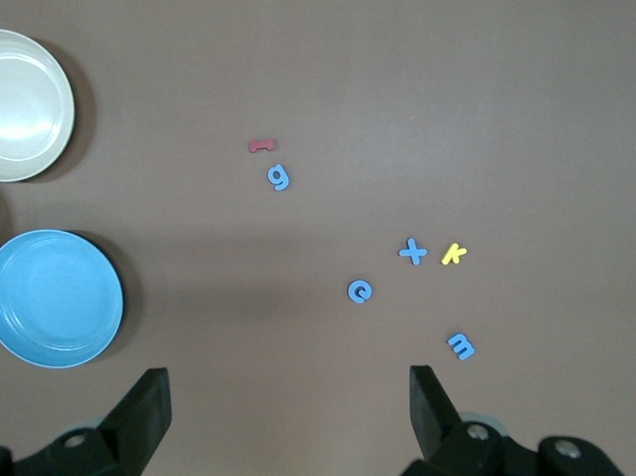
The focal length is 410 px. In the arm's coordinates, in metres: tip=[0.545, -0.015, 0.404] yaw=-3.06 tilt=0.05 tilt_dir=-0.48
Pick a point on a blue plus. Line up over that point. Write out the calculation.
Blue plus: pixel (412, 252)
Where the gripper would land: (320, 241)
Offset right in the image ≈ 0.129 m
Offset up in the image ≈ -0.016 m
Image right, in the arm's axes = (cos(yaw), sin(yaw)) = (cos(-3.06), sin(-3.06)) = (-0.997, -0.082)
Image up, in the arm's axes = (-sin(yaw), cos(yaw)) = (0.082, -0.997)
Move = offset right × image right + offset up × image up = 0.129 × (-0.997, -0.082) + (-0.016) × (0.082, -0.997) = (-0.130, 0.005) m
Goal = tip + move = (0.545, -0.015) + (-0.130, 0.005) = (0.415, -0.010) m
Length of the move = √((-0.130)² + 0.005²) = 0.130 m
Already lined up (within 0.02 m)? 0.130 ≥ 0.02, so no
